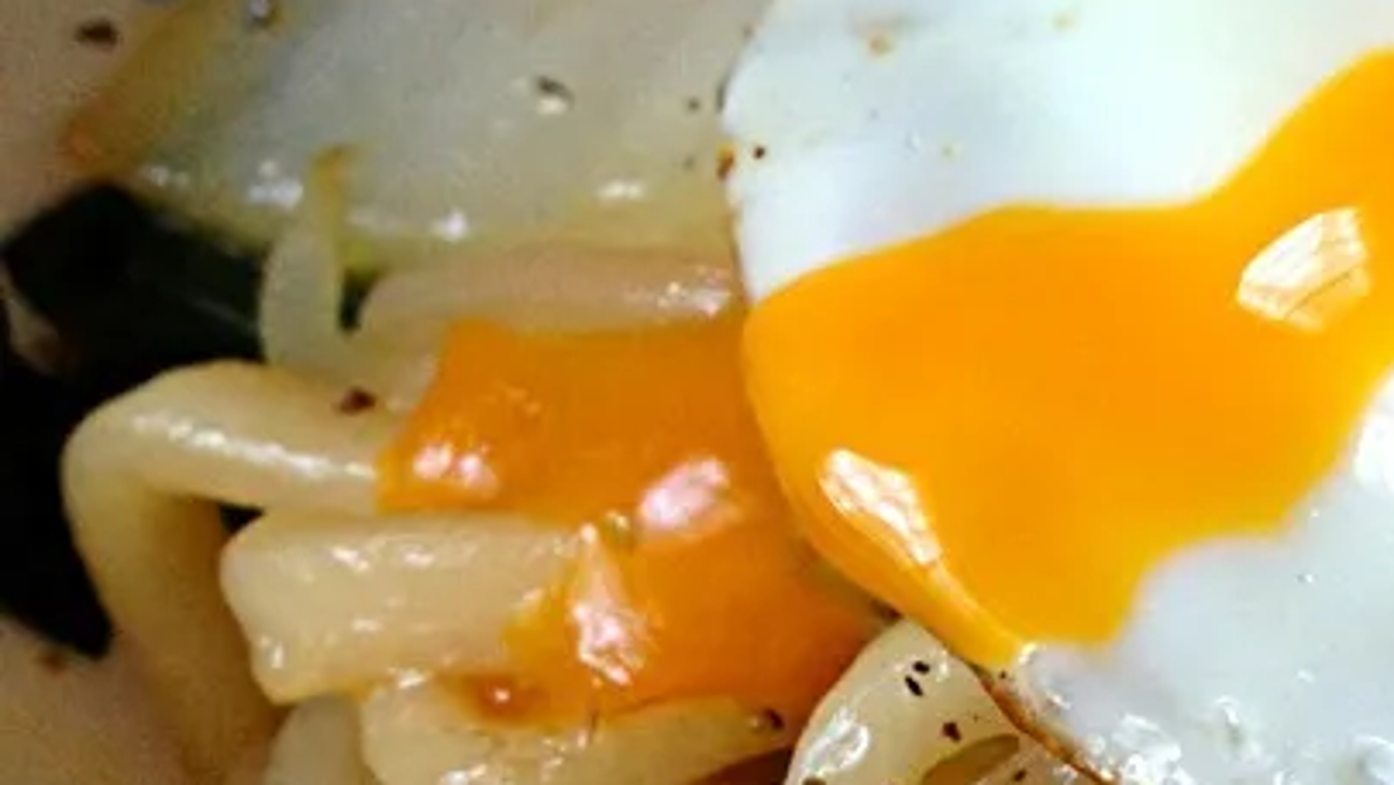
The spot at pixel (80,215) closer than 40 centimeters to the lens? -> yes
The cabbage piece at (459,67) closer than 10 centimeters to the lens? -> no
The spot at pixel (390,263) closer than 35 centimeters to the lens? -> yes
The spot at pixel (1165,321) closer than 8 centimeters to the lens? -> no
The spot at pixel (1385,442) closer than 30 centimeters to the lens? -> yes
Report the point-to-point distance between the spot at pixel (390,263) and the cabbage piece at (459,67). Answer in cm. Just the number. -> 1.2
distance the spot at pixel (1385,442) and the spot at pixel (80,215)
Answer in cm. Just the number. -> 8.8
